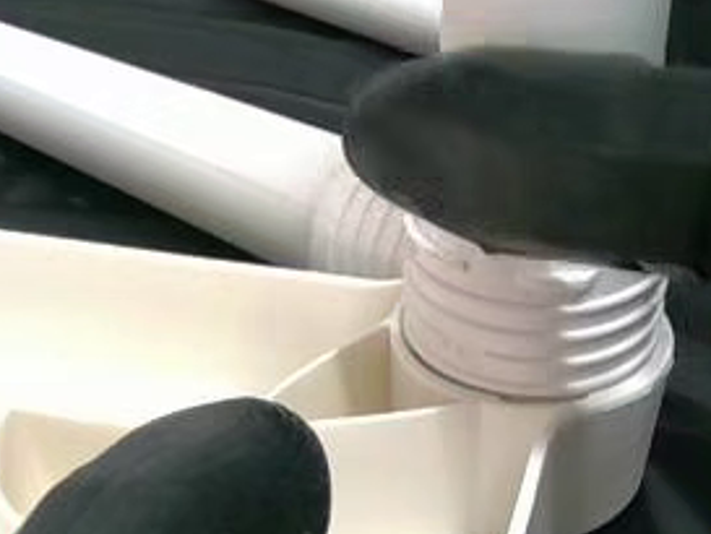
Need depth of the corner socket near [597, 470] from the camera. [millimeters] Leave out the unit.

197

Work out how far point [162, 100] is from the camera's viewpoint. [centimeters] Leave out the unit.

34.2

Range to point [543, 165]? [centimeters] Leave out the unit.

13.8

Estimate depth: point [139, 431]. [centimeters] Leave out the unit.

9.2

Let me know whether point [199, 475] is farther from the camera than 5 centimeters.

Yep.

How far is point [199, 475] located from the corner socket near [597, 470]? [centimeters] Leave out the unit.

13.0

